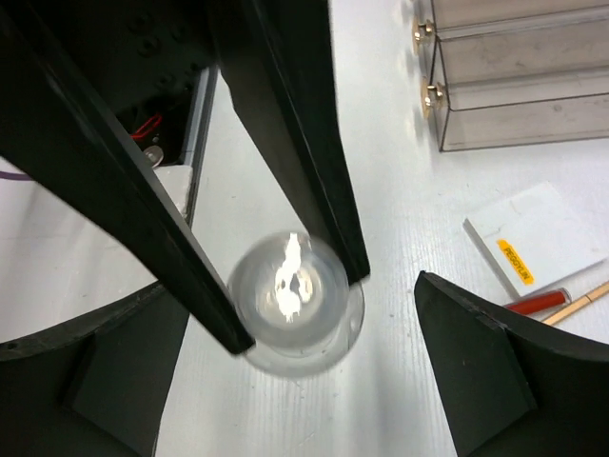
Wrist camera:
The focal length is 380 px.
> Estimate how far from the lens the spot at pixel (571, 18) is. A rough figure will do.
Close to 38 cm.
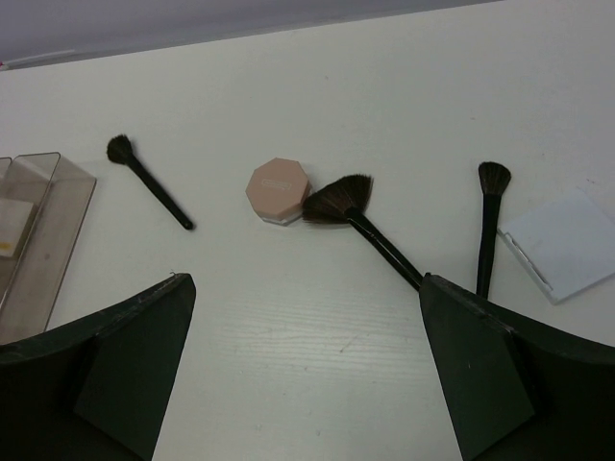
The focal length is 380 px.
> Estimate how far from the lens the spot at pixel (40, 33) is. A rough figure will do.
Close to 64 cm.
